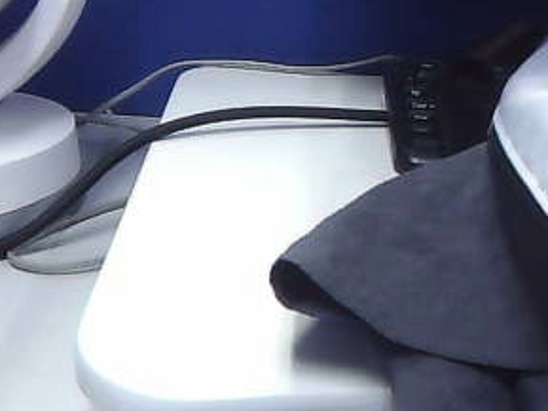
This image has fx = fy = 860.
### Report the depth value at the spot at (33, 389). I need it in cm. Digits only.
40.1

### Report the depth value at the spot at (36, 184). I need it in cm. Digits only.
55.4

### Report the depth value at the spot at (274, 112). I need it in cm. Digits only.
60.9

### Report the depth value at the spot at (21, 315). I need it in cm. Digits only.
46.0

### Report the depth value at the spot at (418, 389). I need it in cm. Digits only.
27.9

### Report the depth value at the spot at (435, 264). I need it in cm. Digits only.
30.6

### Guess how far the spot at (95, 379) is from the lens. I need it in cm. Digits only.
32.1

